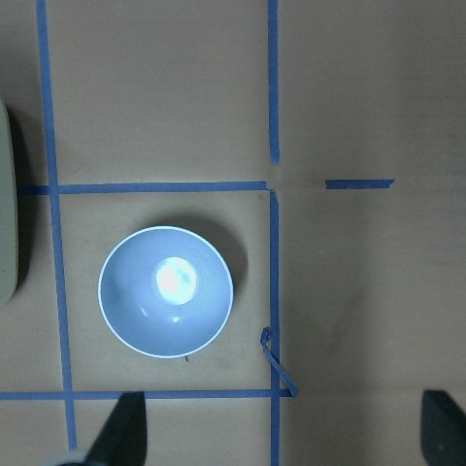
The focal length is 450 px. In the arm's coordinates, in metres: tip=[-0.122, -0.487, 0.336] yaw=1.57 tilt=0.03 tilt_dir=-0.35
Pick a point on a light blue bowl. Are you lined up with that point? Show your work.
Light blue bowl: at (165, 286)
Spot straight below the gripper: (265, 245)
Offset right in the image ≈ -0.112 m
Offset up in the image ≈ -0.045 m
Image right, in the arm's axes = (cos(yaw), sin(yaw)) = (cos(1.57), sin(1.57)) = (0.001, 1.000)
Image up, in the arm's axes = (-sin(yaw), cos(yaw)) = (-1.000, 0.001)
Move = offset right · image right + offset up · image up = -0.112 · (0.001, 1.000) + (-0.045) · (-1.000, 0.001) = (0.045, -0.112) m
Target = tip + move = (-0.122, -0.487) + (0.045, -0.112) = (-0.077, -0.599) m
Distance to move = √(0.045² + (-0.112)²) = 0.121 m
Lined up (within 0.02 m)? 0.121 ≥ 0.02, so no
